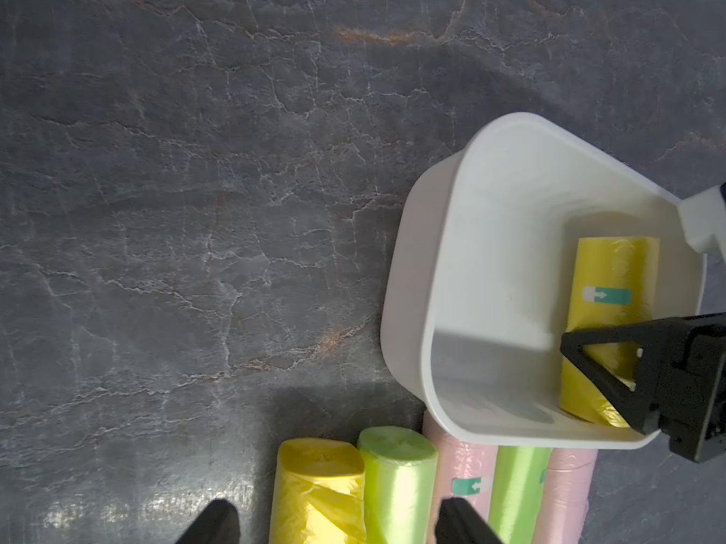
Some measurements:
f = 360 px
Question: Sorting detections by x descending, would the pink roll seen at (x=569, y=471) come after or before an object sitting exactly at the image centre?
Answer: before

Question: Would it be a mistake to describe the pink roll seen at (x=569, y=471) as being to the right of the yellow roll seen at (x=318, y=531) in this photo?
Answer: no

